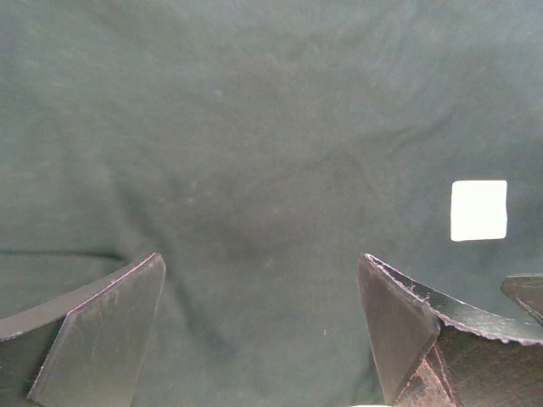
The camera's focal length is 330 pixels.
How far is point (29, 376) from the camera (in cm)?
6.7
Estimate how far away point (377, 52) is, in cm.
24.6
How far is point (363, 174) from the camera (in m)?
0.252
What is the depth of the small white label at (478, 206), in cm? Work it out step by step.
Actual size ≈ 5.2 cm
Opposite edges: (478, 180), (478, 240)
Size in the image = 240 - 180 = 60 px
Depth = focal length × actual size / size in the image = 330 × 5.2 / 60 = 28.6 cm
